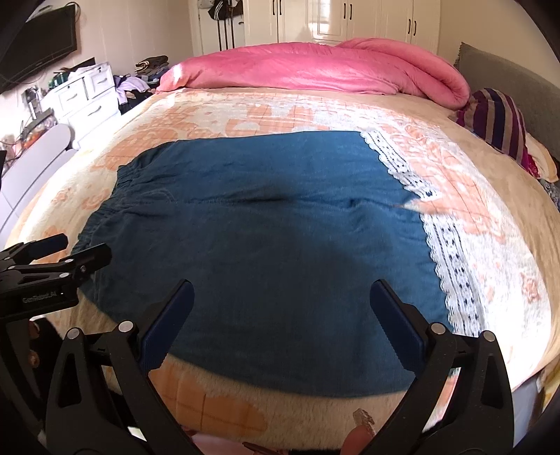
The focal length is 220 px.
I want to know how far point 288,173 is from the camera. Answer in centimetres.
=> 29.5 centimeters
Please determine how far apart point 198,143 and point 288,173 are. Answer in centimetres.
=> 17.1 centimeters
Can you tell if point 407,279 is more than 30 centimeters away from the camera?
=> no
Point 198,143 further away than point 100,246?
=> yes
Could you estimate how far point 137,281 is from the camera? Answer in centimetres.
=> 18.0 centimeters
